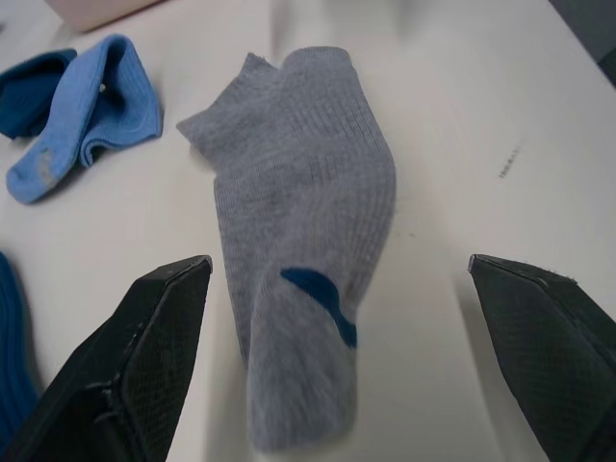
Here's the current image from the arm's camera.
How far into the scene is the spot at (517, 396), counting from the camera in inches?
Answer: 3.1 inches
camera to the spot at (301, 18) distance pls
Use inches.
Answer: 9.8 inches
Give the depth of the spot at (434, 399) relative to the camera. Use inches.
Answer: 4.0 inches
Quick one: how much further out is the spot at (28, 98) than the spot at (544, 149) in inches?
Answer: 5.7 inches
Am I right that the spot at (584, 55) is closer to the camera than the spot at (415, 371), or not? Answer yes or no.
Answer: no
